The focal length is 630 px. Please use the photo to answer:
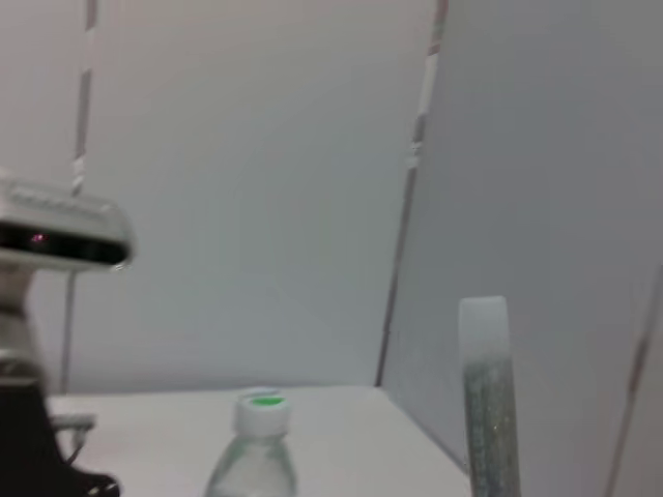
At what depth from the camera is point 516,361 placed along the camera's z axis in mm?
612

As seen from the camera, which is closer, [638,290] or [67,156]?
[638,290]

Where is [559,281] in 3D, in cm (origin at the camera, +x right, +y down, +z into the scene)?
(19.7, 2.8, 56.1)

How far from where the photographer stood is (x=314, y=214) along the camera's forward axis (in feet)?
2.63

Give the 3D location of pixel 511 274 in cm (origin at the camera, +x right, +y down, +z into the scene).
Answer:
(17.2, 2.5, 62.4)

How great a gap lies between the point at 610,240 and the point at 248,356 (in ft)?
1.58

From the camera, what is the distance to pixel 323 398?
2.680ft

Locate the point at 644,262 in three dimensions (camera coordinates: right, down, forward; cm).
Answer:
(23.1, 1.0, 47.8)

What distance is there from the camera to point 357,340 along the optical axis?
0.86 m

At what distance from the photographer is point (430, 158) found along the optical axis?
781mm

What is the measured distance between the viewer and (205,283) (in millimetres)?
783

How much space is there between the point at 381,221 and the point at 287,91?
207mm

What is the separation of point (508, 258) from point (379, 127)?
0.857 feet

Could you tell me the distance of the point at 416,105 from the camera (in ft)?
2.63

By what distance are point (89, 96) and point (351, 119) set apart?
0.995ft

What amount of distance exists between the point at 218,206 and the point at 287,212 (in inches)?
3.41

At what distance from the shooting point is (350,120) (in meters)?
0.78

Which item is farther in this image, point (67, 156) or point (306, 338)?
point (306, 338)

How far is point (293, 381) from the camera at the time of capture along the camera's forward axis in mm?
849

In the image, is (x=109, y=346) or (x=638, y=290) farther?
(x=109, y=346)

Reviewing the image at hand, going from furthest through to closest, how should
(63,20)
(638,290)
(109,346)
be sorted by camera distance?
(109,346)
(63,20)
(638,290)

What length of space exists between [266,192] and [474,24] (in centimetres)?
31.0

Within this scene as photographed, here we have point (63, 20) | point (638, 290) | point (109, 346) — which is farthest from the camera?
point (109, 346)
